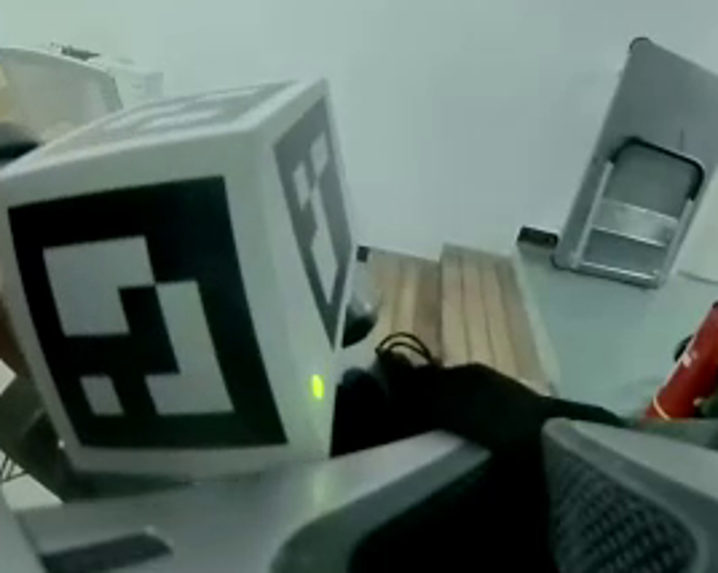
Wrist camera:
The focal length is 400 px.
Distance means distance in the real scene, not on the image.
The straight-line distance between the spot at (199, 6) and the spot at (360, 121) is 0.90 m.
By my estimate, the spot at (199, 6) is 1.63 m from the camera.
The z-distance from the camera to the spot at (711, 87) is 1.14 m.
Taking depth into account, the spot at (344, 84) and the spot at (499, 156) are 0.77 m apart.
